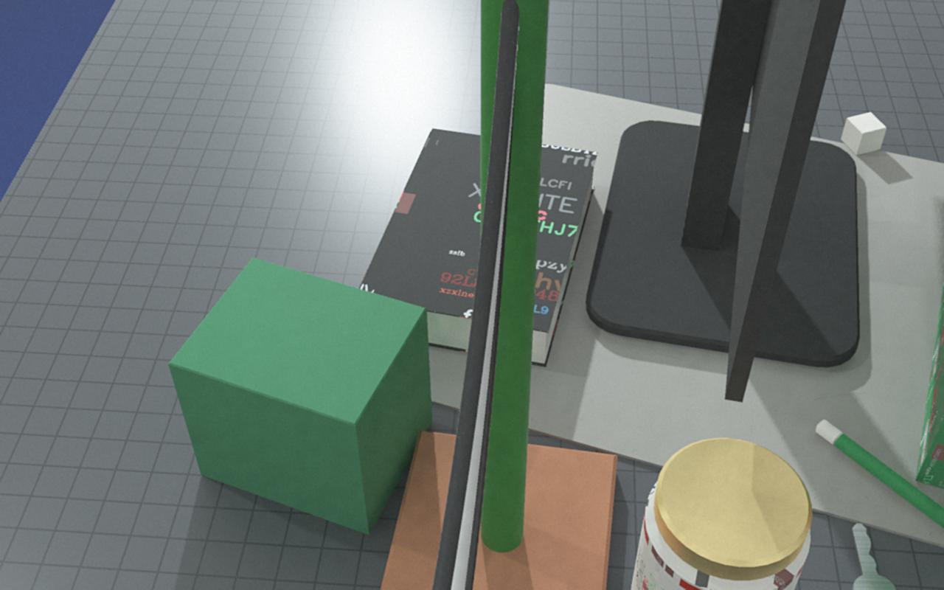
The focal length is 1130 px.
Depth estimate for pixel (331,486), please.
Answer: 58.9 centimetres
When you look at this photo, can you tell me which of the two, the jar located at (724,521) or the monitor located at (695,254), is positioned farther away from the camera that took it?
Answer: the monitor
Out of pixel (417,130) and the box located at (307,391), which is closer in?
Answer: the box located at (307,391)
